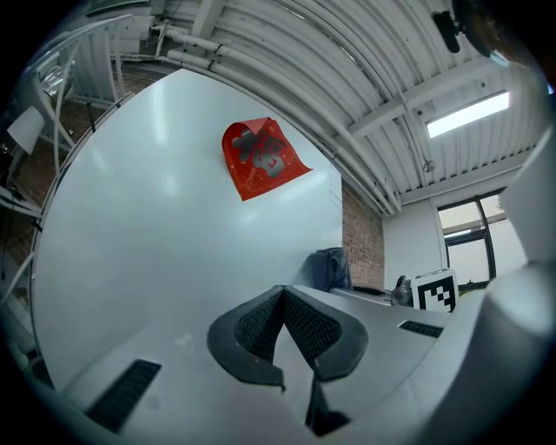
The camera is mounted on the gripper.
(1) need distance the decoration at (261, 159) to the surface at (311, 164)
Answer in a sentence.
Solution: A string stretched from the decoration at (261, 159) to the surface at (311, 164) would measure 0.143 m.
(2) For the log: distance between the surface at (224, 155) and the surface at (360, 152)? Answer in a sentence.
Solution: Measured in 3D, the distance from the surface at (224, 155) to the surface at (360, 152) is 1.572 m.
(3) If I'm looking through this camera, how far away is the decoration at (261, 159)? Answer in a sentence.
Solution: Measured from the camera, the decoration at (261, 159) is 0.194 m away.
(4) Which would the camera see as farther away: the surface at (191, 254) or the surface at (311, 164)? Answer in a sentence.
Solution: Between the surface at (311, 164) and the surface at (191, 254), the one that lies farther from the camera is the surface at (311, 164).
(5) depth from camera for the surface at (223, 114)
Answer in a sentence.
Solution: From the viewpoint of this photo, the surface at (223, 114) is 0.178 m away.
